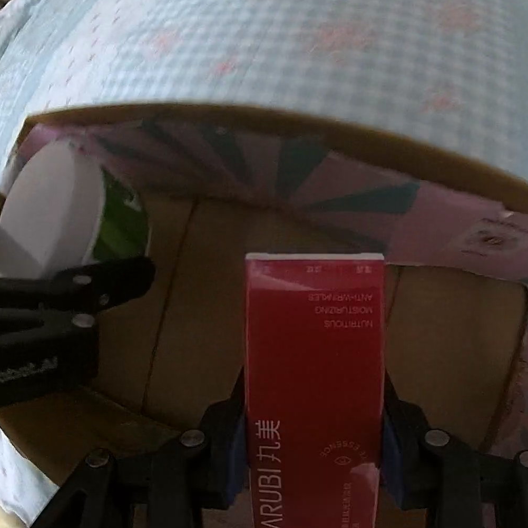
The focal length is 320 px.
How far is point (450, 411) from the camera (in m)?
0.162
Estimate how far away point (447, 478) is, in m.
0.061
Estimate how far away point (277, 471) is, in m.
0.089
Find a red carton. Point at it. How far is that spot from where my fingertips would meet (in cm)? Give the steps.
Where the fingertips would meet: at (313, 383), depth ≈ 12.9 cm
Red carton: at (314, 310), depth ≈ 9.4 cm
Ahead = object depth − fingertip depth = 9.4 − 12.9 = -3.5 cm
Right of the fingertips ≈ 0.0 cm
Down from the fingertips ≈ -3.2 cm
Distance = √(ahead² + right² + down²) = √((-3.5)² + 0.0² + (-3.2)²) = 4.7 cm
